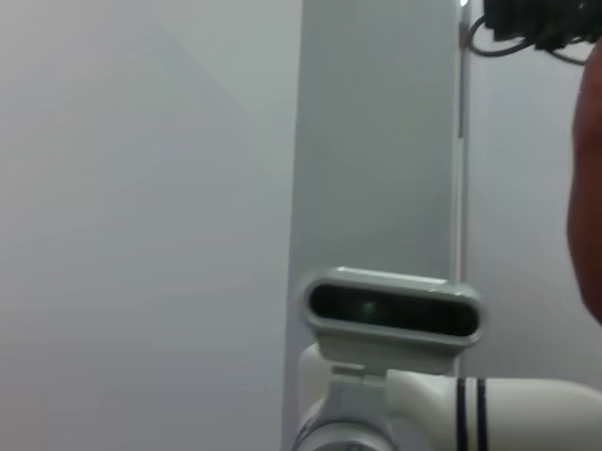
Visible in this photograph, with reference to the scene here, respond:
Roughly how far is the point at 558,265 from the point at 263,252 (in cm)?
64.6

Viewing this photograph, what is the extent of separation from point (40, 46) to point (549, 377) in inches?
33.93

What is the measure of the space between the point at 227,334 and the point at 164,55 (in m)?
0.275

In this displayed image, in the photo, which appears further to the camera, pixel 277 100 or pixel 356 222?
pixel 356 222

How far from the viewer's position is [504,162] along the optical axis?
1.380 meters

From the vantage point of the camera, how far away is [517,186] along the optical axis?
4.514ft

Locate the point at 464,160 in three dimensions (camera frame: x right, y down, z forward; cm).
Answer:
(24.3, -9.9, 137.9)

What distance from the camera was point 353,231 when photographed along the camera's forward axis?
1.420m

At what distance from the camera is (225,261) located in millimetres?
853

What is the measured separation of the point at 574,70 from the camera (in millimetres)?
1407

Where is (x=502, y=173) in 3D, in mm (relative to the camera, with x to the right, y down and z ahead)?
(299, -78, 1377)

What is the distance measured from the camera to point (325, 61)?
149.5 centimetres

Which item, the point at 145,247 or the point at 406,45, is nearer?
the point at 145,247

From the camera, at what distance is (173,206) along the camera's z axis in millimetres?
851

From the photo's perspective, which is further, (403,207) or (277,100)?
(403,207)

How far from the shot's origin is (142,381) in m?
0.818

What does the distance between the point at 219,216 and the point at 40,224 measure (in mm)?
166

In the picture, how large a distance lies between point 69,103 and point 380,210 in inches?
26.03

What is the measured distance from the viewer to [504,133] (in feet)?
4.547

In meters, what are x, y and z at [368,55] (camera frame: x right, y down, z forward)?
(0.109, -0.273, 1.459)

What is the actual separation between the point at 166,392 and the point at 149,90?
0.939ft
